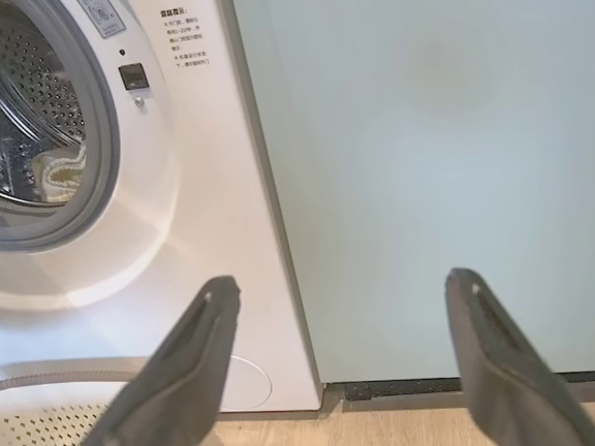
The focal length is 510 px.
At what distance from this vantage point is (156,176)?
1.682 feet

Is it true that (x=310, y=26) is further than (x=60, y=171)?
No

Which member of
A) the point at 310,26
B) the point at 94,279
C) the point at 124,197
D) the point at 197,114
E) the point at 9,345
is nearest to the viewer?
the point at 310,26

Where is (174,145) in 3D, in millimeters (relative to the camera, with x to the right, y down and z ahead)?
(-117, -74, 487)

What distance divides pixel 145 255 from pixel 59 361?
9.09 inches

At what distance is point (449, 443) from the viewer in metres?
0.612

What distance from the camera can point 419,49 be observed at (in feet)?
1.303

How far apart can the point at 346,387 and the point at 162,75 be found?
44.8 cm

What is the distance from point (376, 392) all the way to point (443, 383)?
92mm

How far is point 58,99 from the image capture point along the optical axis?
0.837 m

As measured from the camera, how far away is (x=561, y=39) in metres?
0.378

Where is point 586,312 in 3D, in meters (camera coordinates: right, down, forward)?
(0.309, 0.096, 0.517)

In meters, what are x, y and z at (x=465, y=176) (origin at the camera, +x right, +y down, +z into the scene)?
(0.152, -0.043, 0.451)

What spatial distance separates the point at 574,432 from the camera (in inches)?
2.55

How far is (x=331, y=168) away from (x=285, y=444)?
1.287 ft

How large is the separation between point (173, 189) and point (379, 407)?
1.309ft

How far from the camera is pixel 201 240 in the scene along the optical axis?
1.736 ft

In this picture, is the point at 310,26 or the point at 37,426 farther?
the point at 37,426

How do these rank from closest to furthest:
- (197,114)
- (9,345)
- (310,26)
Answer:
(310,26) → (197,114) → (9,345)

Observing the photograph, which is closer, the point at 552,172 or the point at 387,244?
the point at 552,172

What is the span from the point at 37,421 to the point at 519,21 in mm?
718

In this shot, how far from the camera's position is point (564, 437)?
2.56 inches

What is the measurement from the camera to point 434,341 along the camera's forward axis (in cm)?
56.6
